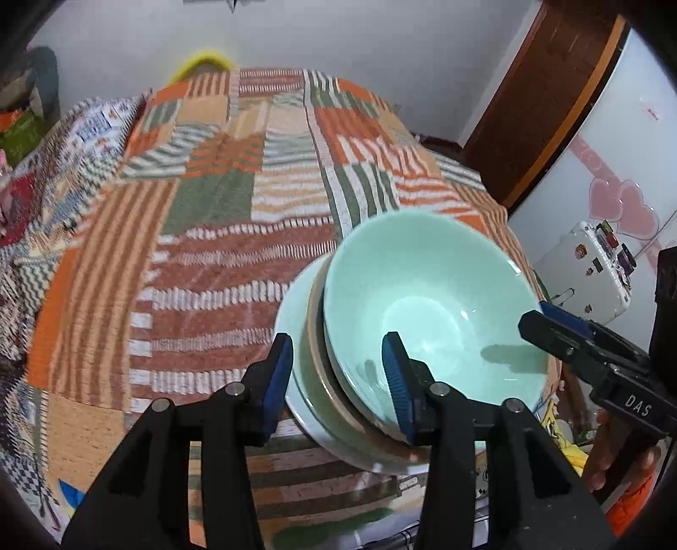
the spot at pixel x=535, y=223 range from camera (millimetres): 1102
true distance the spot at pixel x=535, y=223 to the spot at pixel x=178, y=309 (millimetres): 1536
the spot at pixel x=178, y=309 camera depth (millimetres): 187
